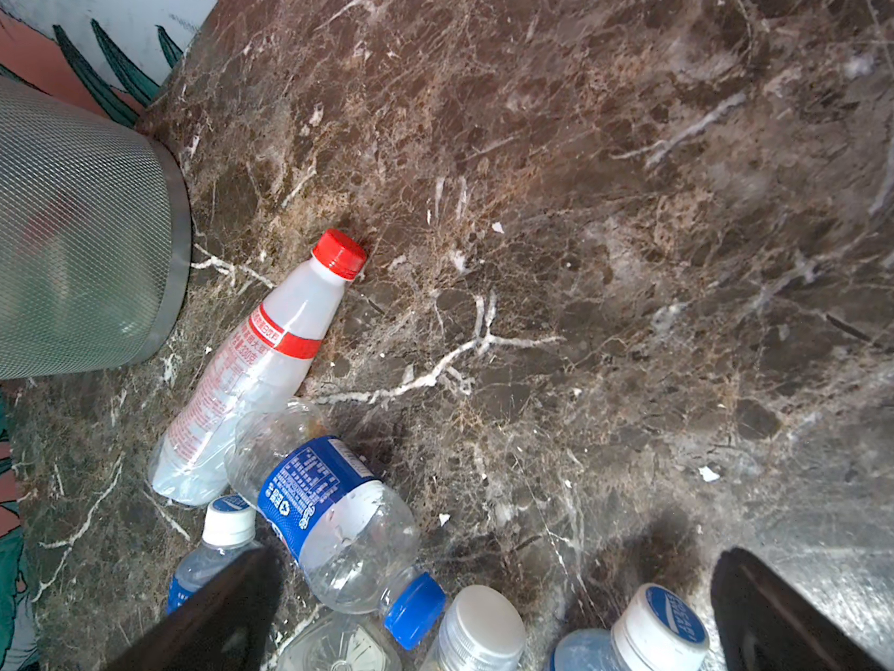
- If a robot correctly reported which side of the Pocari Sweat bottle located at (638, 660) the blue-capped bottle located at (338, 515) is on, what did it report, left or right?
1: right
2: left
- 2: left
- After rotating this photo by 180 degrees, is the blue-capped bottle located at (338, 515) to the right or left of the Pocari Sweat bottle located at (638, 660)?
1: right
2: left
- 1: right
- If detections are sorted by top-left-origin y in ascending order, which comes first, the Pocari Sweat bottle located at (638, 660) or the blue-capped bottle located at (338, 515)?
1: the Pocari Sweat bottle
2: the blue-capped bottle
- 2: the blue-capped bottle
